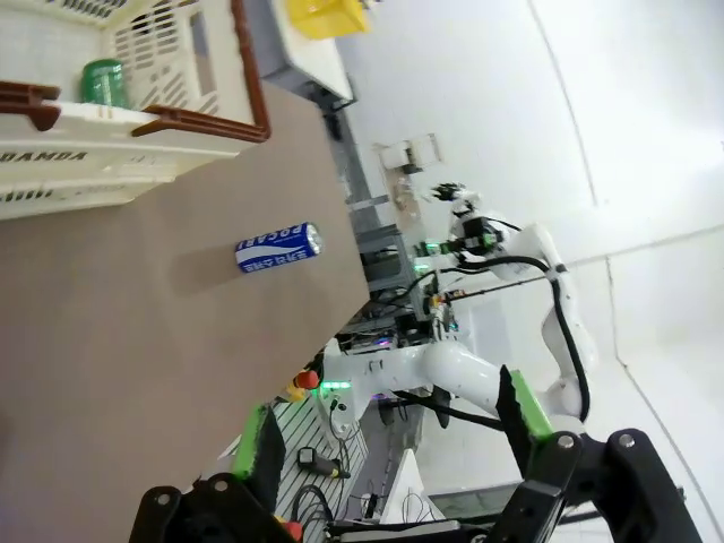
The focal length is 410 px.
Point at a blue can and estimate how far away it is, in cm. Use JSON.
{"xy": [279, 249], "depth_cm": 58.9}
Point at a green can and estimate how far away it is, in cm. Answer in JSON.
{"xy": [104, 83], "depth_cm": 34.2}
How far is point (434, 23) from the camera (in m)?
3.308
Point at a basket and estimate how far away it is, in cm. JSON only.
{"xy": [80, 157], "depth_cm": 22.3}
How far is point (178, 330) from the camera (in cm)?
46.7
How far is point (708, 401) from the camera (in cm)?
217.3
